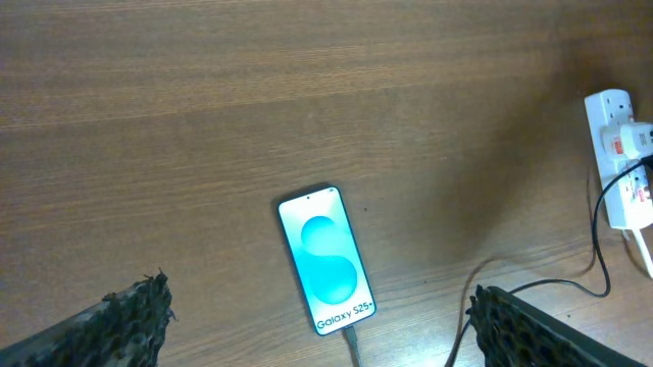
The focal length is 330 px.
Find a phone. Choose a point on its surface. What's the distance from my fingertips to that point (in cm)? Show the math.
Where the fingertips would meet: pixel (323, 301), depth ≈ 9.5 cm
Phone: pixel (341, 302), depth ≈ 37.5 cm
Ahead = object depth − fingertip depth = 37.5 − 9.5 = 28.0 cm
Right of the fingertips ≈ 1.7 cm
Down from the fingertips ≈ 10.0 cm
Total distance = √(ahead² + right² + down²) = √(28.0² + 1.7² + 10.0²) = 29.8 cm
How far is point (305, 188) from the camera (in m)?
0.39
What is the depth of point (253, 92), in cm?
38.2
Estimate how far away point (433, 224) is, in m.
0.42
